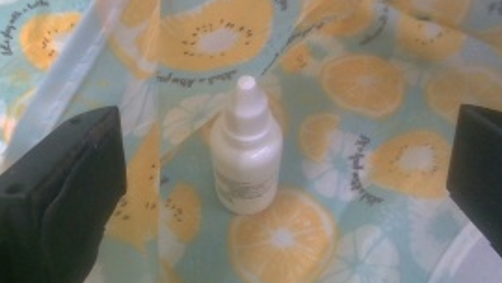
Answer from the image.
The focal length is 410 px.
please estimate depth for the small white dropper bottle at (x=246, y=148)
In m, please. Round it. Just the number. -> 0.16
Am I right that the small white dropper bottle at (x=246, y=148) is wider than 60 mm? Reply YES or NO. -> NO
